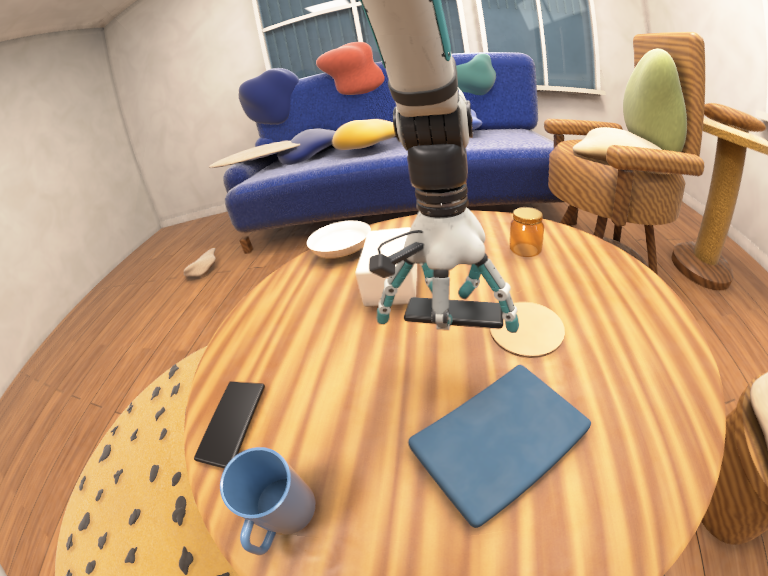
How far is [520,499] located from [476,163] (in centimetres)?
165.2

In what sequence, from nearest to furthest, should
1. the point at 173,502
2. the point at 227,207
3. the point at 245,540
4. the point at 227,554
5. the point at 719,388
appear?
the point at 245,540 → the point at 227,554 → the point at 719,388 → the point at 173,502 → the point at 227,207

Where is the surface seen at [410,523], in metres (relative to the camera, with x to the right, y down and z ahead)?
(0.031, 0.278, 0.309)

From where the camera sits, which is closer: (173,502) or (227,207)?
(173,502)

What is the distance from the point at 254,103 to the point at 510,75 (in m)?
1.95

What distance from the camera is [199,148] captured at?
2.87 m

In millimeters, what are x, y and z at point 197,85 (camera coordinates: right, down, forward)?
(-1908, -2072, 2451)

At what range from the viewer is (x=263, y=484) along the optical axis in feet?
1.17

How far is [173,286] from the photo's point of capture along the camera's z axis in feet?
6.62

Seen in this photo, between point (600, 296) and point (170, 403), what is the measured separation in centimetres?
153.5

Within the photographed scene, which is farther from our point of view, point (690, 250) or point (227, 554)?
point (690, 250)

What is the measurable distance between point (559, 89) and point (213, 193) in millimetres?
3664

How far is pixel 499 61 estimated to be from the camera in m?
1.82

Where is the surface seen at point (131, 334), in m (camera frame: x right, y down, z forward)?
(-1.611, 0.297, 1.600)

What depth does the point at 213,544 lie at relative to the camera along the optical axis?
24.85 inches

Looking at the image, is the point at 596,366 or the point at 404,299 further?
the point at 404,299

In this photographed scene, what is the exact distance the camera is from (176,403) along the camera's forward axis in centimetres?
110.0

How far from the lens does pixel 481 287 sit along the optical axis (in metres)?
0.66

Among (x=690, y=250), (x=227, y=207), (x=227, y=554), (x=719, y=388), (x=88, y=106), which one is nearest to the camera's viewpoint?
(x=227, y=554)

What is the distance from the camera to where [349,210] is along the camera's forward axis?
1.87 metres

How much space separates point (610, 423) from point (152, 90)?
14.097 feet

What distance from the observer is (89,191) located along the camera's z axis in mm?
2310

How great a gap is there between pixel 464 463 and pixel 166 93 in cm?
399.9
